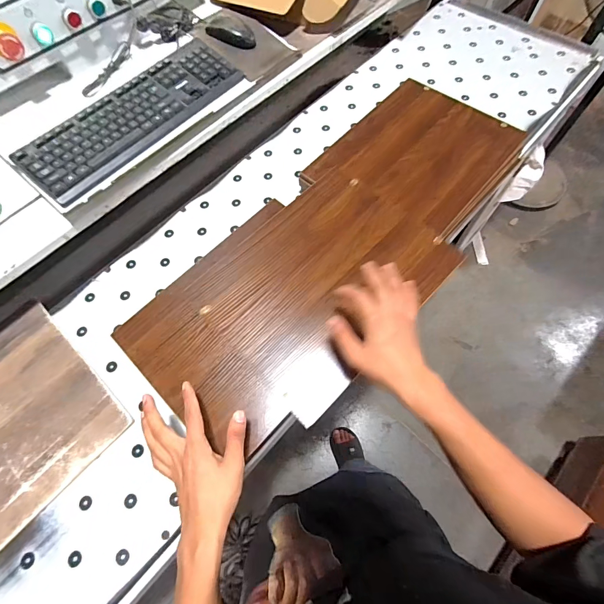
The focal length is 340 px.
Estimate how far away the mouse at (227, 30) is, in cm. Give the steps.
Opposite edges: (207, 22), (256, 45)
Physical size ≈ 11.5 cm
Size in the image = √((256 − 207)² + (45 − 22)²) = 54 px
Distance = focal length × physical size / size in the image = 340 × 11.5 / 54 = 72.4 cm
